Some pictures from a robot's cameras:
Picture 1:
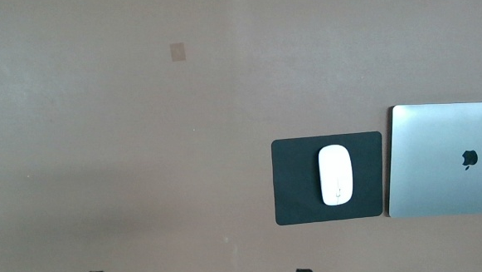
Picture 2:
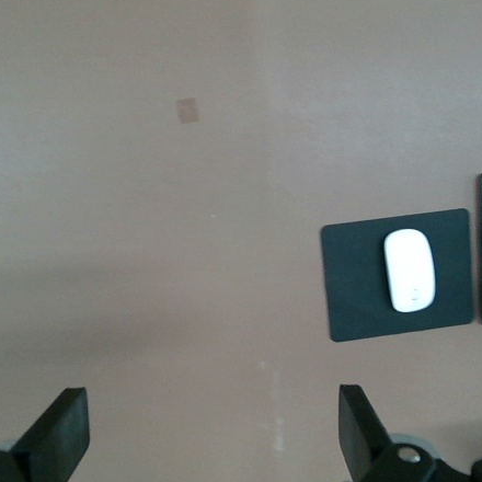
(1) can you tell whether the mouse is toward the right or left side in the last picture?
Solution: right
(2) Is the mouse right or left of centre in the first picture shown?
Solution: right
